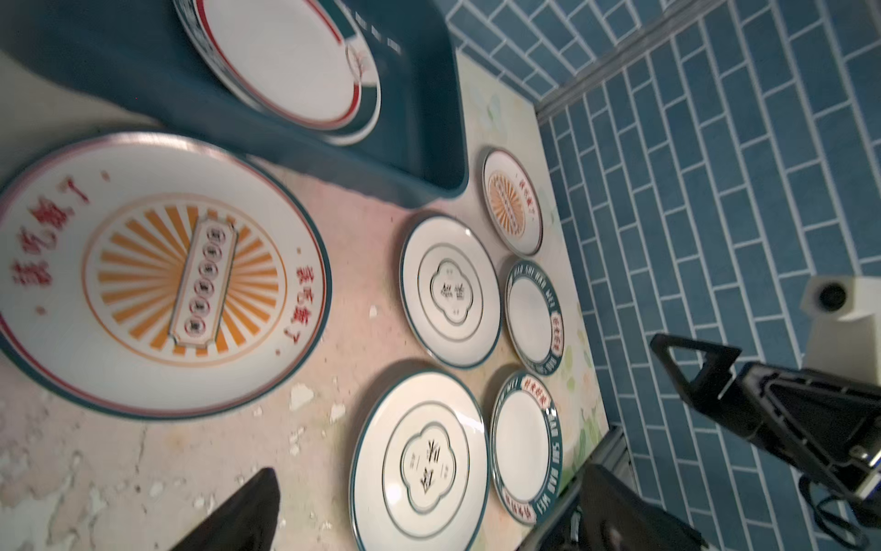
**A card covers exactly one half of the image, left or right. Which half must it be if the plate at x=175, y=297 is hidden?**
left

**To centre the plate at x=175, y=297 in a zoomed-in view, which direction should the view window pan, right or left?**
left

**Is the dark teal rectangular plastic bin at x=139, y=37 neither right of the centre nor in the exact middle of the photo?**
yes

